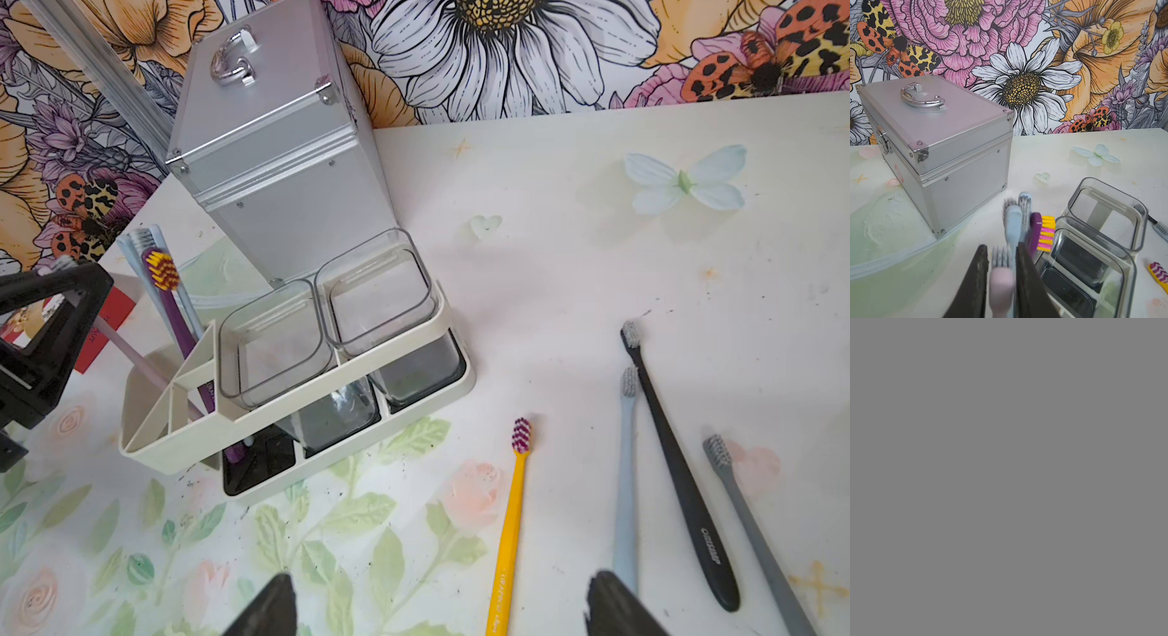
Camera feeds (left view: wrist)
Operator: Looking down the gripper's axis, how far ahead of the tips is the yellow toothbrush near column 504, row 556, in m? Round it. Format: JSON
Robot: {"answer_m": 0.13}
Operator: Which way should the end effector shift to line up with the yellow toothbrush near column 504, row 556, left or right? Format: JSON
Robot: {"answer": "right"}
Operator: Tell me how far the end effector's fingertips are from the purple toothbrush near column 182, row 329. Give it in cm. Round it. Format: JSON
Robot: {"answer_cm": 28}
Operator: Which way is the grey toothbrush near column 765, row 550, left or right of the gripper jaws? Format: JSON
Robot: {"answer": "right"}
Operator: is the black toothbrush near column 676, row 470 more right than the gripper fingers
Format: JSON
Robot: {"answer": true}
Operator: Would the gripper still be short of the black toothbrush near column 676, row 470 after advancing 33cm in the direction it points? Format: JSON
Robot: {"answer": false}
